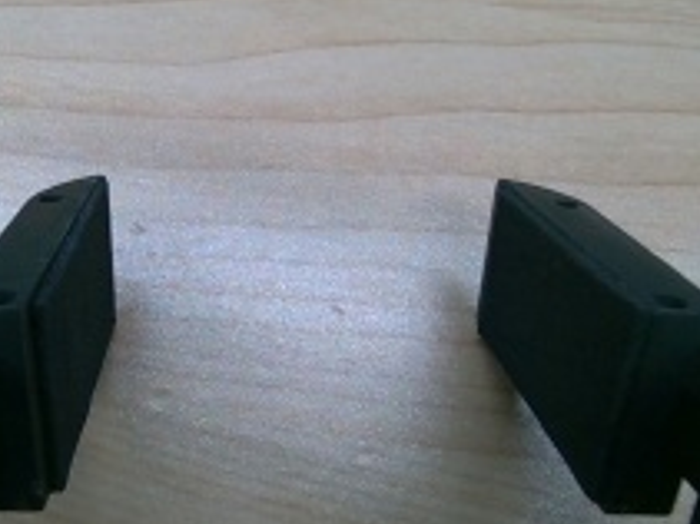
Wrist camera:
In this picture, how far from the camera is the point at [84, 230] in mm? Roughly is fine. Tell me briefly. Relative to the camera, the point at [84, 230] sits at a depth of 77 millimetres.
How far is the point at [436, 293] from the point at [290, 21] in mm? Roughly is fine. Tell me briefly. Going straight from the point at [436, 293] to the point at [290, 21] covers 58 millimetres.
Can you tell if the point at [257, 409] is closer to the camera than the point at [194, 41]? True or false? true
